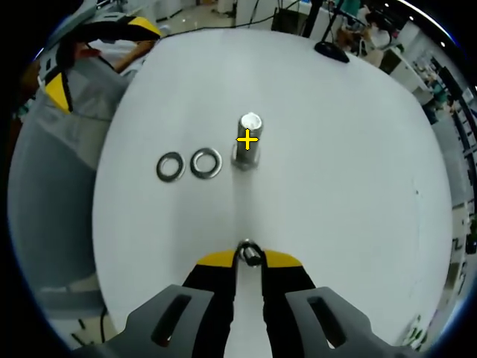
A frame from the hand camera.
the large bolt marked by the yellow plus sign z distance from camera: 11.8 centimetres
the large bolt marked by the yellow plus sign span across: 1.8 centimetres
